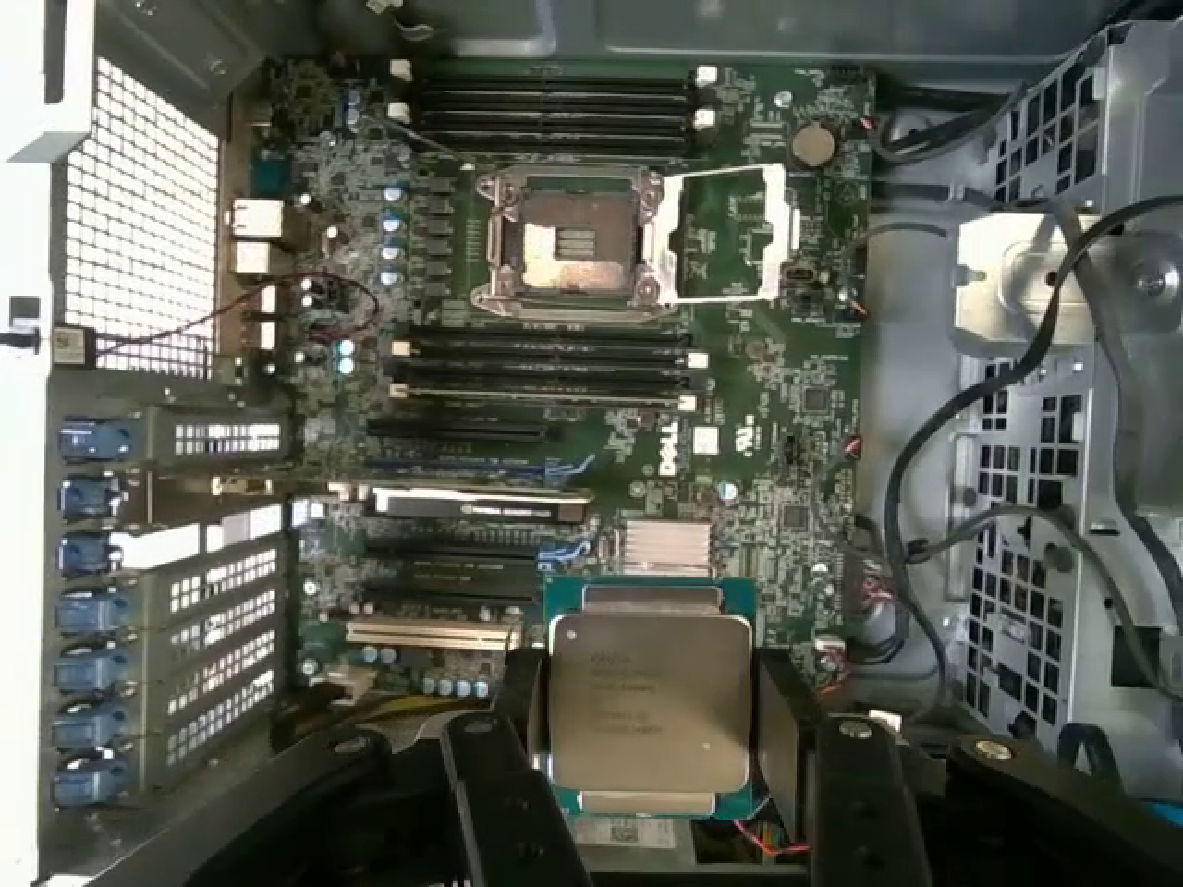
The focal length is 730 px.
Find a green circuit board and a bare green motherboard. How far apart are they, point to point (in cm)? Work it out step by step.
Green circuit board: pixel (729, 462), depth ≈ 36.5 cm
Bare green motherboard: pixel (695, 411), depth ≈ 36.3 cm
Gap in the image plane ≈ 3.1 cm
Depth gap = 36.5 - 36.3 = 0.2 cm
Distance = √(gap in the image plane² + depth gap²) = √(3.1² + 0.2²) = 3.1 cm
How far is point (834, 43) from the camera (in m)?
0.341
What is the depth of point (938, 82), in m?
0.365
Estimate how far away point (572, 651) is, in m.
0.155
